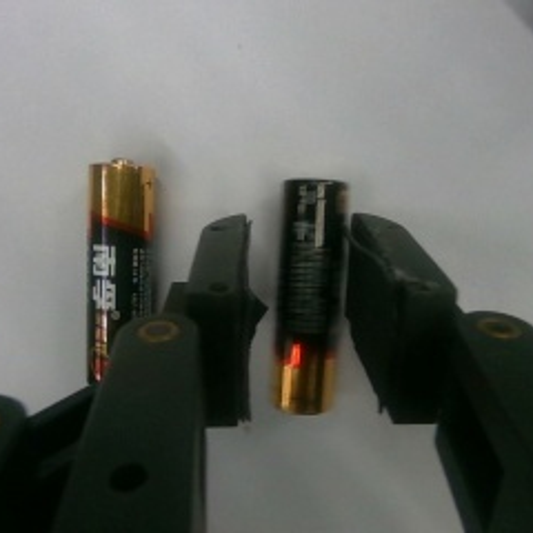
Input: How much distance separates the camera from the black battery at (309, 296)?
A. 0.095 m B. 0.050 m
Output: A. 0.095 m
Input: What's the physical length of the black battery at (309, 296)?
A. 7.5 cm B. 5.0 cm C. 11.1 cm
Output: B. 5.0 cm
